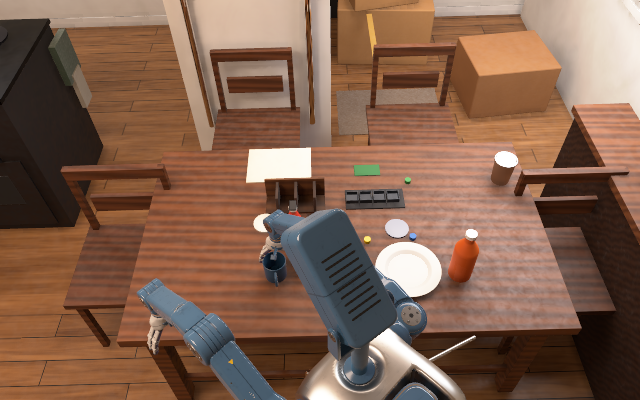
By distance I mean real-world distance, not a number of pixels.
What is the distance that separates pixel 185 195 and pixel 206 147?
1.239 meters

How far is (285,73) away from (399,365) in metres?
2.210

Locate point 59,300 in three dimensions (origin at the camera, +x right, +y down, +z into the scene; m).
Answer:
(-1.427, 0.551, 2.914)

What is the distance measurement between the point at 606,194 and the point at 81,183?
2.953m

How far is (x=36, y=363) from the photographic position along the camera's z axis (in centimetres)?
267.7

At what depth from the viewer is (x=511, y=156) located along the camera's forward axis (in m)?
2.344

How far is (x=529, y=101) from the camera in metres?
3.772

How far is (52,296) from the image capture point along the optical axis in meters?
2.932

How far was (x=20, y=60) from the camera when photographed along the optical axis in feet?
8.949

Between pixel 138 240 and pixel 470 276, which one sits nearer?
pixel 470 276

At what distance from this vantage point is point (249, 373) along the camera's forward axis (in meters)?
1.265

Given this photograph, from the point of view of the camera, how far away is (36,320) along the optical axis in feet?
9.306

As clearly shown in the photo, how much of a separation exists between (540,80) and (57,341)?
3379 mm

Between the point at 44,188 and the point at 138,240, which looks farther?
the point at 44,188

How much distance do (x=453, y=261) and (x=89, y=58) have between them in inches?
146.18

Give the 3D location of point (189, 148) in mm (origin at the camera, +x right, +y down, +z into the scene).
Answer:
(-906, -357, 3691)

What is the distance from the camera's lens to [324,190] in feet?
7.715

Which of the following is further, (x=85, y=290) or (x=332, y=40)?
(x=332, y=40)

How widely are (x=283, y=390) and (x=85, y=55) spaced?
3.378 metres

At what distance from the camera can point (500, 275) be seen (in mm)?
2092

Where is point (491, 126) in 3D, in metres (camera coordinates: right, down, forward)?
(1.217, -0.521, 3.774)

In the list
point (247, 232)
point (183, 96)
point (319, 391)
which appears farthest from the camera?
point (183, 96)

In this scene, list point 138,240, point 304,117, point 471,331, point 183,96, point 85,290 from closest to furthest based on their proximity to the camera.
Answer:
point 471,331
point 85,290
point 138,240
point 304,117
point 183,96
